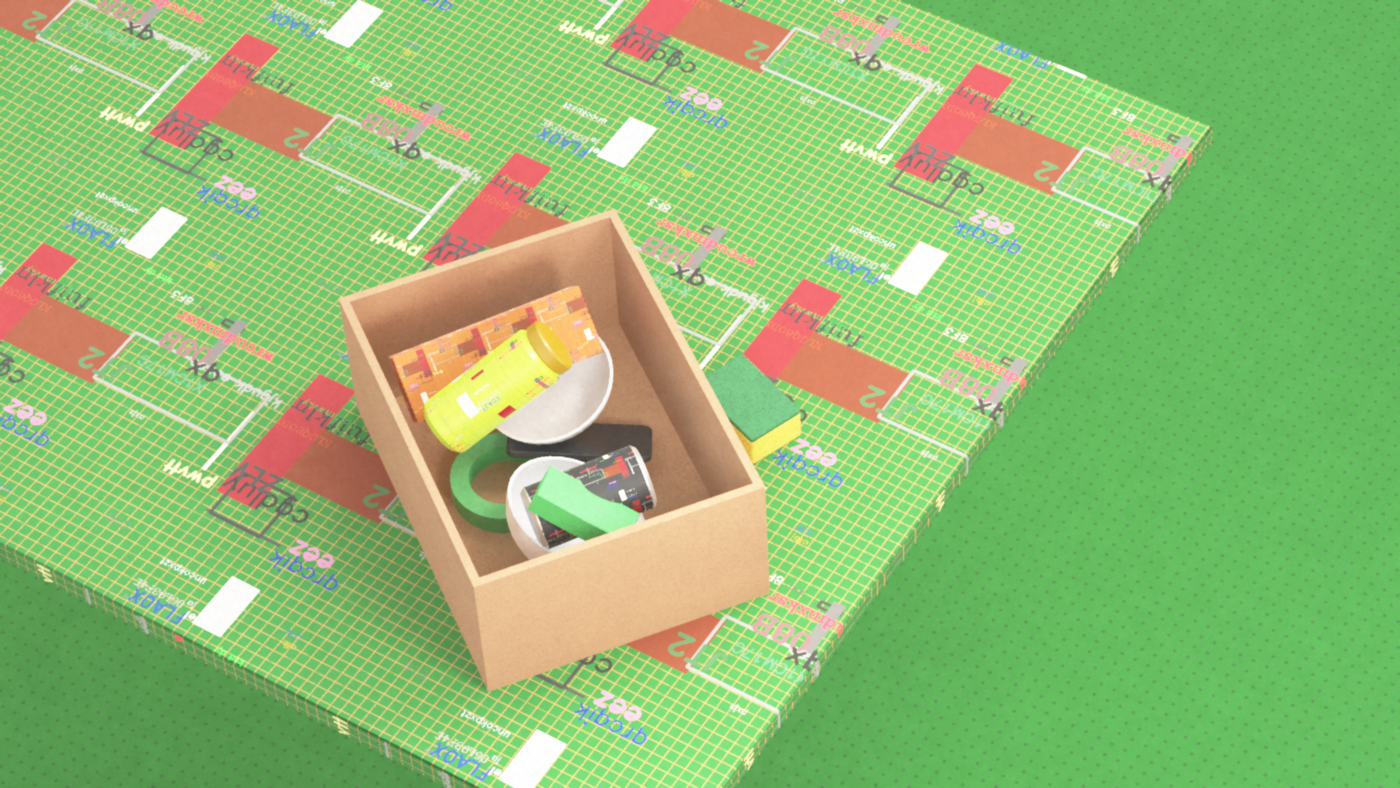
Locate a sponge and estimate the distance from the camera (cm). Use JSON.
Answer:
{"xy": [755, 407], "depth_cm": 407.6}

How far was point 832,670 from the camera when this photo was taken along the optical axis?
5.02 metres

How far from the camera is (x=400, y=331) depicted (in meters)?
4.08

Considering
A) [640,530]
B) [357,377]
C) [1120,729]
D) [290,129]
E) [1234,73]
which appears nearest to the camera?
[640,530]

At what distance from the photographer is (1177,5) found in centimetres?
576.1

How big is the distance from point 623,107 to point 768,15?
0.21m

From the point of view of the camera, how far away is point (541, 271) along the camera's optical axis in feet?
13.44

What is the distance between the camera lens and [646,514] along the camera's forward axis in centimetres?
403.9

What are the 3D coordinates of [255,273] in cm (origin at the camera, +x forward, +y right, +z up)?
(427.7, -47.8, 13.0)

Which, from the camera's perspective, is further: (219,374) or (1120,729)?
(1120,729)

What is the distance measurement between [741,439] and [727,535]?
214mm

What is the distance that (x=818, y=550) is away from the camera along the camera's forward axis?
13.138 ft

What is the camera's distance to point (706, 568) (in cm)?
390.1

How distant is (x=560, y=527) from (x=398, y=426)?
0.19 meters

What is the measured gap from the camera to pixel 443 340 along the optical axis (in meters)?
3.98

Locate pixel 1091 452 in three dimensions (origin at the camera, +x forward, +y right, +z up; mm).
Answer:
(5234, 515, -77)

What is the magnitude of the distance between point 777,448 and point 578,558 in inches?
14.01

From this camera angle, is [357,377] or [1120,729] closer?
[357,377]
